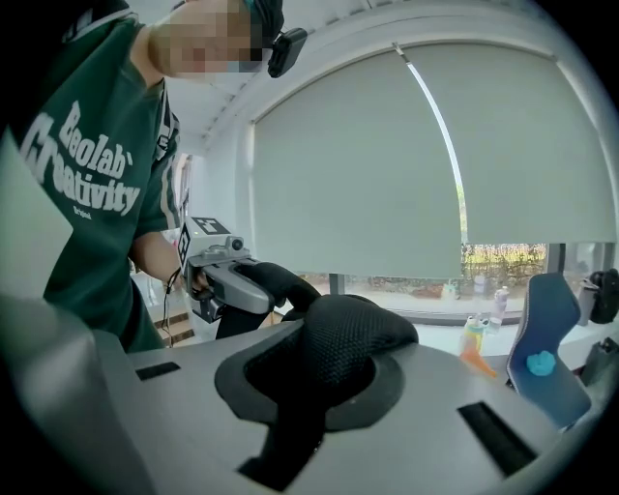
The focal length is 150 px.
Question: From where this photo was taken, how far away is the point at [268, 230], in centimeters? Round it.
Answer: 141 cm

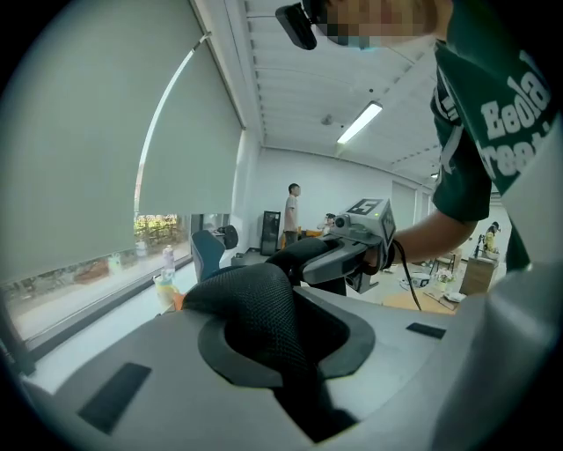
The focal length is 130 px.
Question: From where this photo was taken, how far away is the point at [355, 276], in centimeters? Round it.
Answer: 19 cm

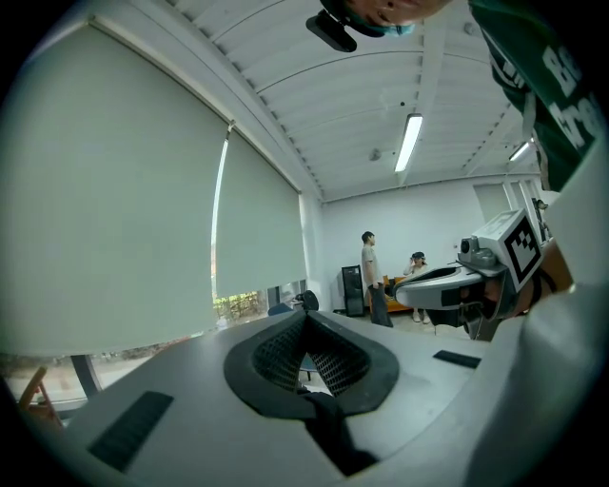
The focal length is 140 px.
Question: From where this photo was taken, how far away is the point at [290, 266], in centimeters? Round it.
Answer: 198 cm

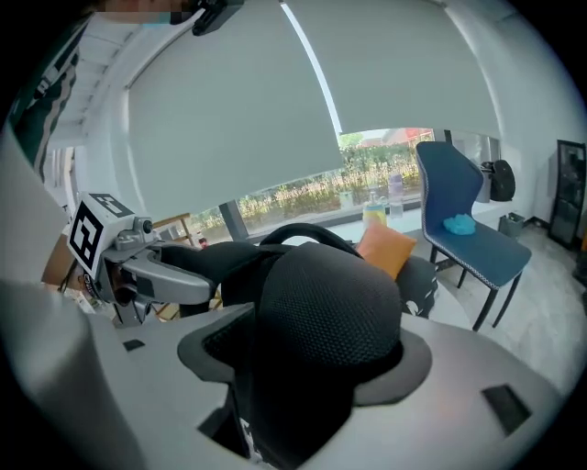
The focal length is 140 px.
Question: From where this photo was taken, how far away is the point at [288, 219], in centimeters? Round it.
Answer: 109 cm

